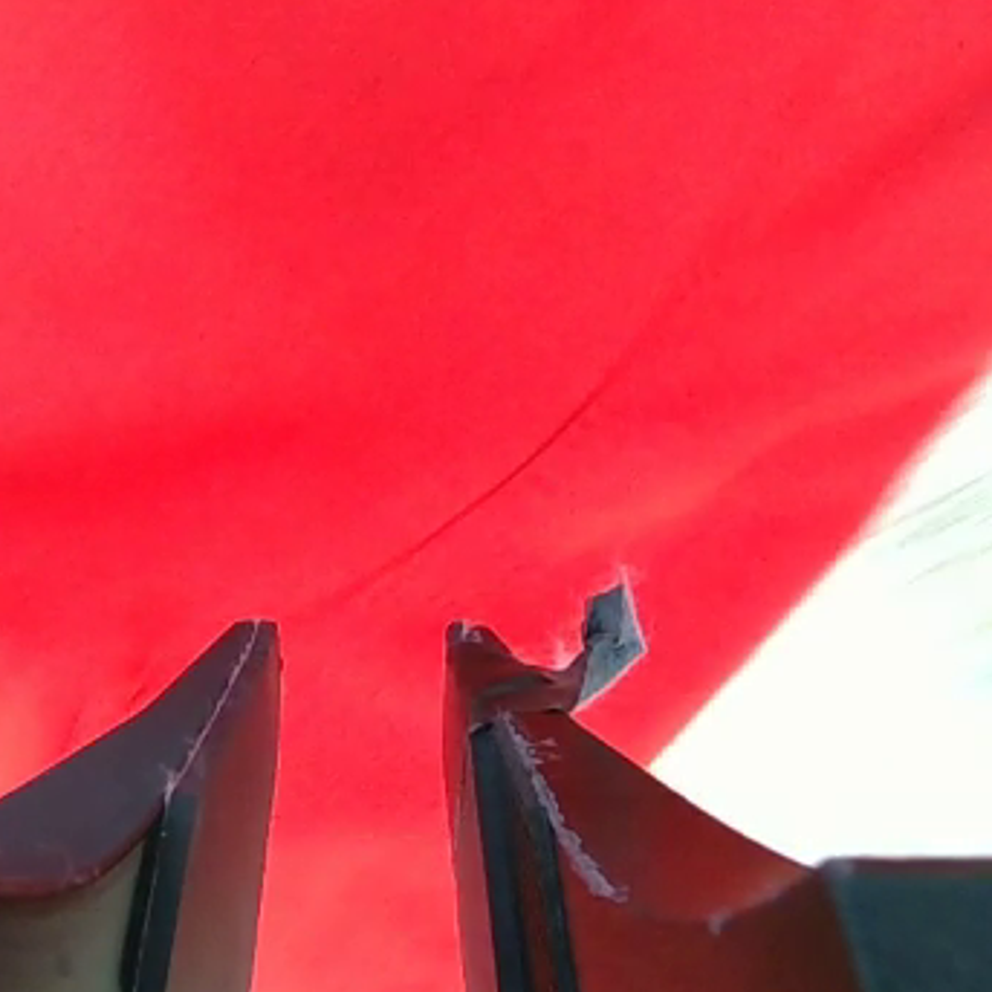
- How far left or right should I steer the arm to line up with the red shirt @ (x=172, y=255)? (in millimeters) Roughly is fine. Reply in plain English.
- 30 mm to the left, roughly.
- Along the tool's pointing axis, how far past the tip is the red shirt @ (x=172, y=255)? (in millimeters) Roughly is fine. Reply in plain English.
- 65 mm from the fingertips.
